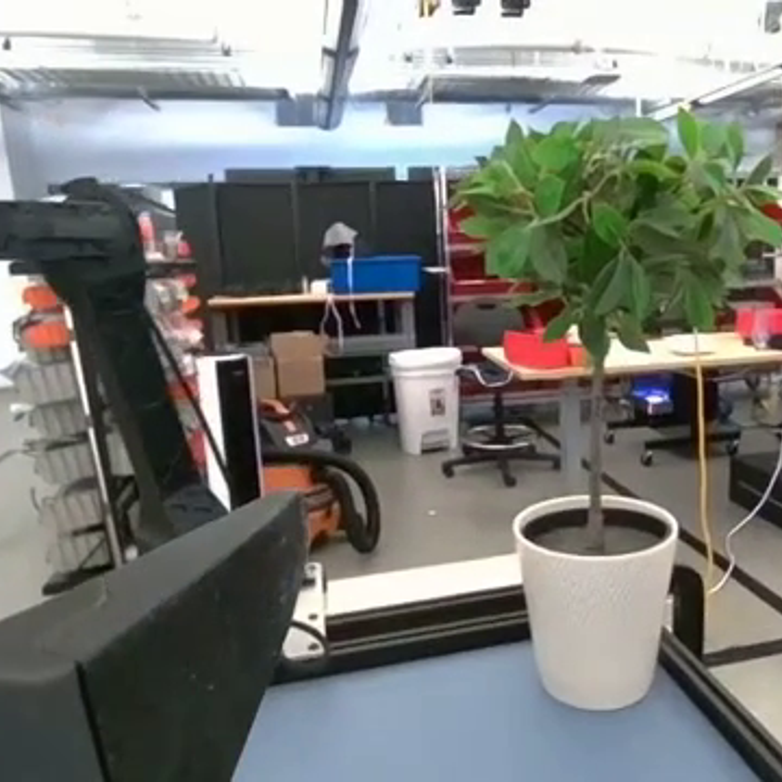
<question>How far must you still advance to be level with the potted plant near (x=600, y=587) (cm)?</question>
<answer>31.9 centimeters</answer>
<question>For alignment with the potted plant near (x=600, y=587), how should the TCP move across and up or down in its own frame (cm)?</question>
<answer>right by 6.4 centimeters / down by 24.6 centimeters</answer>
